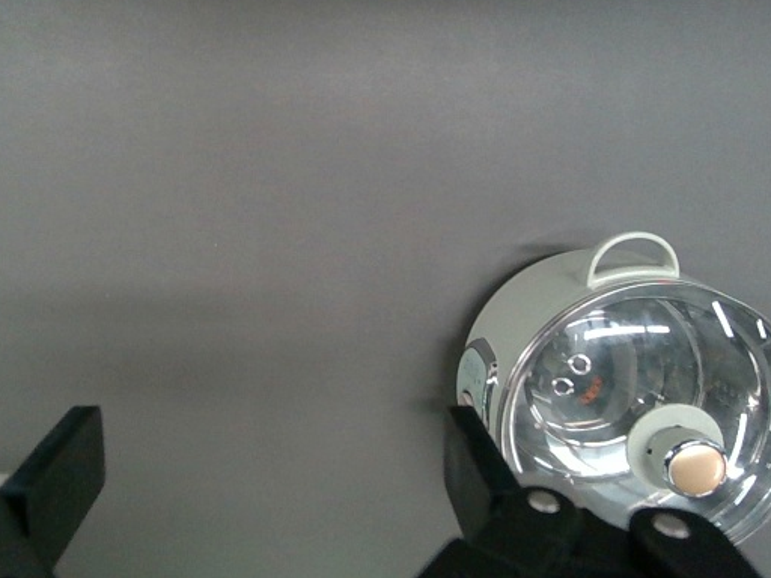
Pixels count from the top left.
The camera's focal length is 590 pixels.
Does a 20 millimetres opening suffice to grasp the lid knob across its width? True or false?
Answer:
False.
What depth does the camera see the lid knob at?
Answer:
407 millimetres.
